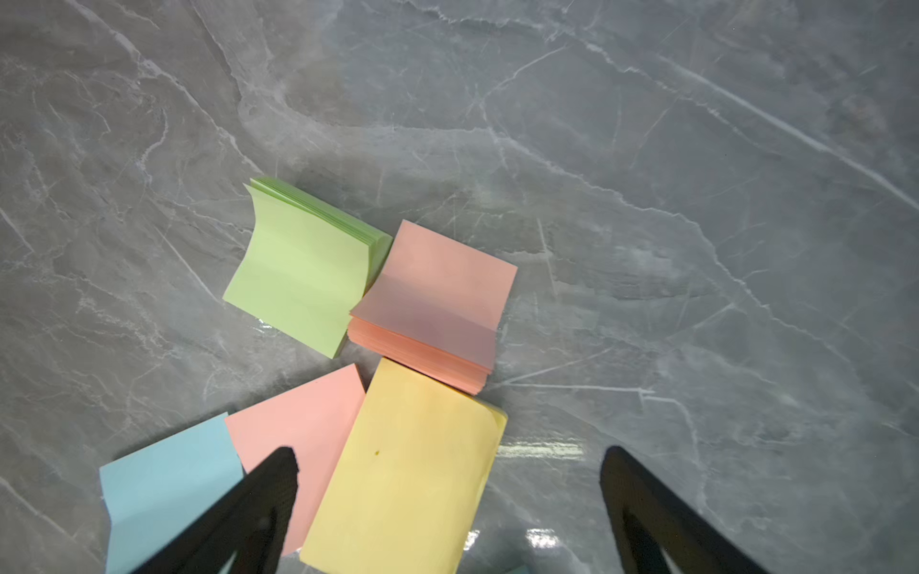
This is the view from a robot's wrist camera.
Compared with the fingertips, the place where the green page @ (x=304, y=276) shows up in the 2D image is higher.
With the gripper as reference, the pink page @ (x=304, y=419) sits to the left.
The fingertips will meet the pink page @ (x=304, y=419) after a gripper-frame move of 84 mm to the left, 61 mm down and 68 mm forward.
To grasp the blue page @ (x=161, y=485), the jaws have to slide left.
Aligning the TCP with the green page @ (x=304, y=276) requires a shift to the left.
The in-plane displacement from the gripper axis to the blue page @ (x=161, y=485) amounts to 165 mm to the left and 91 mm down.
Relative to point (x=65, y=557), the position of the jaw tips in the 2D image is higher.
